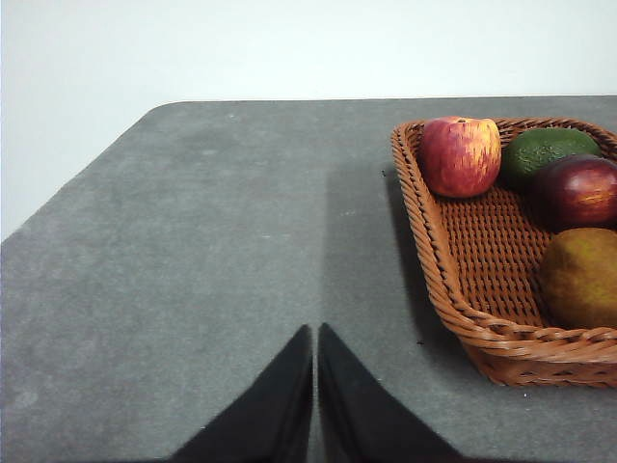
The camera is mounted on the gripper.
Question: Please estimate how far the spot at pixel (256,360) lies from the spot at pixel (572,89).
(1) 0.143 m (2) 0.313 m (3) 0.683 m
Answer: (3)

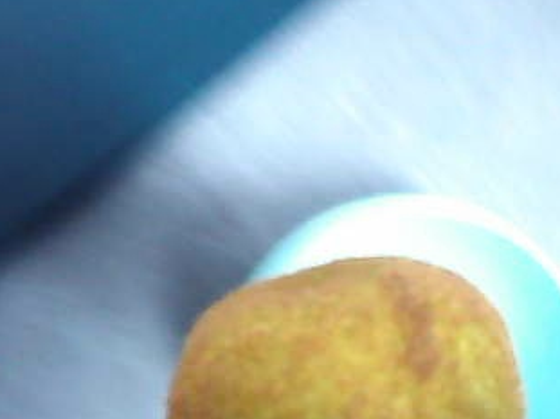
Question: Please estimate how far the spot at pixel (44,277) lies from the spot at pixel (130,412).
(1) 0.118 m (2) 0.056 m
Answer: (2)

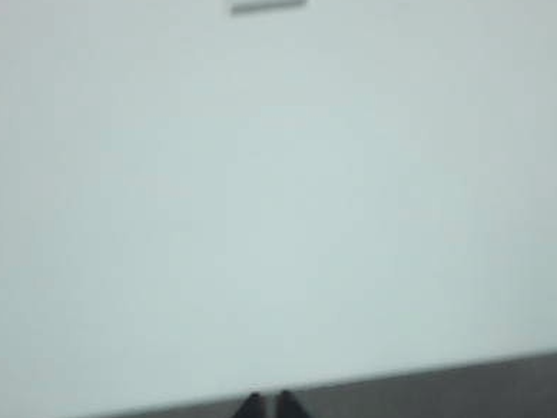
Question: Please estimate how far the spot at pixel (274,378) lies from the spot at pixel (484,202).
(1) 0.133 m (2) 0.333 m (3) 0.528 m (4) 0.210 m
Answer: (2)

